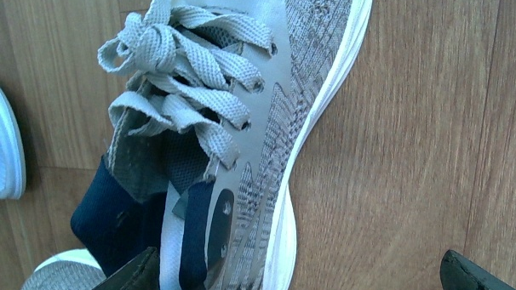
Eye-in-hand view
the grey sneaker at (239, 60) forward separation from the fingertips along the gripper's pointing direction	0.04 m.
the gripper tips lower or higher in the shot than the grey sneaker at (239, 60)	Lower.
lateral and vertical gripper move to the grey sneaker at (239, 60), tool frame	0.02 m left and 0.05 m up.
